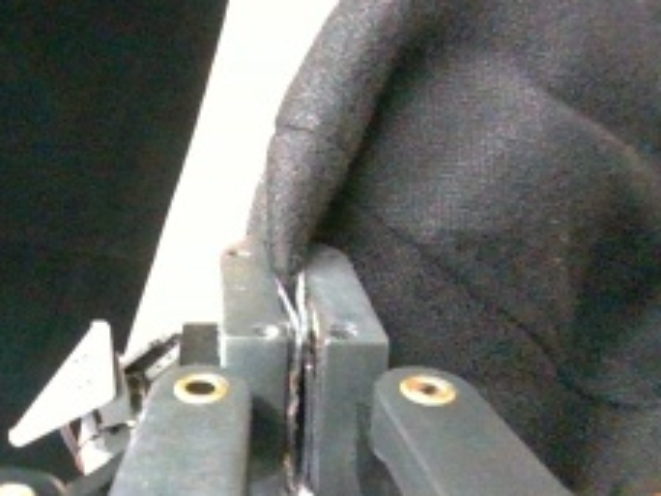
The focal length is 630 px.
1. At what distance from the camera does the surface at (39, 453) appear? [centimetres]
141.3 centimetres
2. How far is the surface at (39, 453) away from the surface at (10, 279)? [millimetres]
465 millimetres
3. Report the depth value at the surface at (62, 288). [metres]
1.327 metres
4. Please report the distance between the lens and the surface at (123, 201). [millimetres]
1369 millimetres
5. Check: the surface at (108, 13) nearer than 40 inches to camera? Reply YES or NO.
NO
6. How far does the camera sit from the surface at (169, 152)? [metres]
1.418 metres
